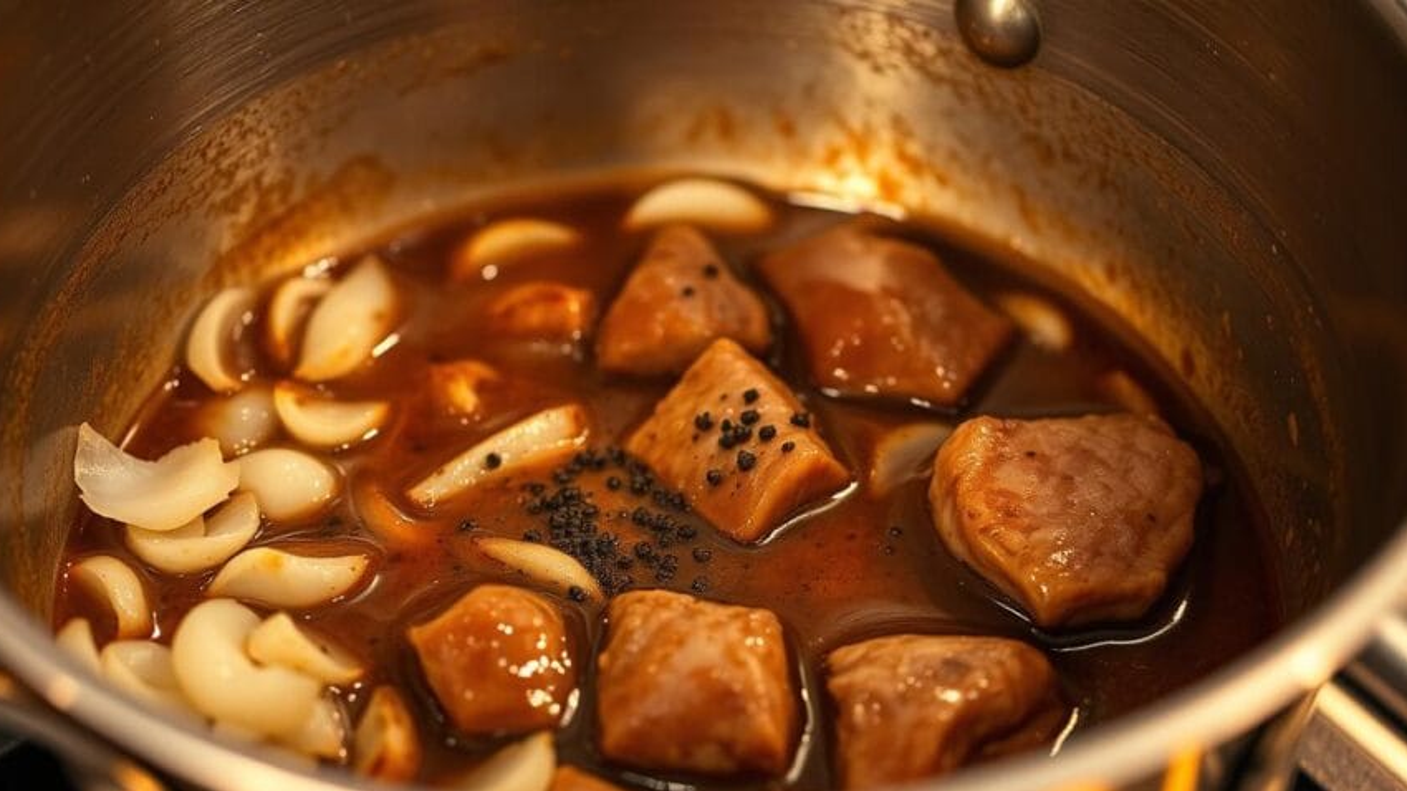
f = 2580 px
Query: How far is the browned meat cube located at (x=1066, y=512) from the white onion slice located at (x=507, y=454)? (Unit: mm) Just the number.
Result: 98
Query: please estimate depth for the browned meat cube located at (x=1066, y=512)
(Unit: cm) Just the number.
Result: 42.3
